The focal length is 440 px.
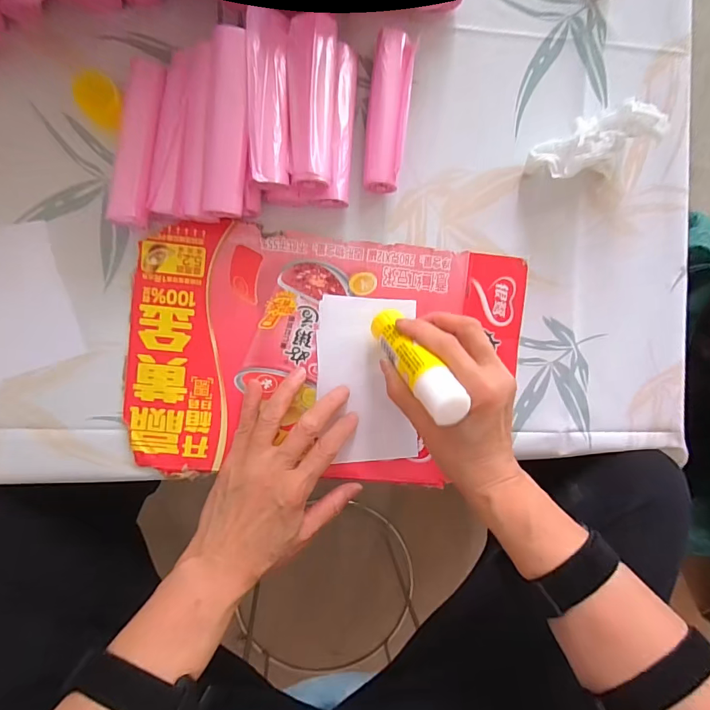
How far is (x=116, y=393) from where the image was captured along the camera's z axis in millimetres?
350

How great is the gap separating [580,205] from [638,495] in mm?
259

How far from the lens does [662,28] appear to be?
0.381 metres

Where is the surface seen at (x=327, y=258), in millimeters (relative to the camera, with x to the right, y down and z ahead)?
(-23, -80, 362)

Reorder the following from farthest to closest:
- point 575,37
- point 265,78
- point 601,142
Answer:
point 575,37
point 601,142
point 265,78

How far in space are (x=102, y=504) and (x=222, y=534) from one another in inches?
9.05

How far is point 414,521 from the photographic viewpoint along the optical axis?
0.871m

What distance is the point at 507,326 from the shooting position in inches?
14.91

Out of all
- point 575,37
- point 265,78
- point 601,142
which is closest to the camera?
point 265,78

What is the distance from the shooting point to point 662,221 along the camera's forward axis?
1.279 ft

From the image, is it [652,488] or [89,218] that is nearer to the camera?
[89,218]

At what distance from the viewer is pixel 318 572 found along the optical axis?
830 mm

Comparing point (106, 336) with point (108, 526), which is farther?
point (108, 526)

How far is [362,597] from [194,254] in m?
0.758

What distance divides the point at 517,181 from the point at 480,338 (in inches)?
6.47

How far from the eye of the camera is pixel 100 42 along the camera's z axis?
0.333m

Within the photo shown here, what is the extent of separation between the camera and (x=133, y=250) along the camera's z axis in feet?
1.142

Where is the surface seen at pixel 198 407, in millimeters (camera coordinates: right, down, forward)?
(-128, 43, 356)

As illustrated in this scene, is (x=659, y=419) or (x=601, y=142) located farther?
(x=659, y=419)

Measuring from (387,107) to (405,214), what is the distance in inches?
3.25

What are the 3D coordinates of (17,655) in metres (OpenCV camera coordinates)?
(-0.282, 0.251, 0.365)

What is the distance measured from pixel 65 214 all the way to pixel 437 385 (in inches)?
12.29

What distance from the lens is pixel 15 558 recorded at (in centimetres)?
37.5
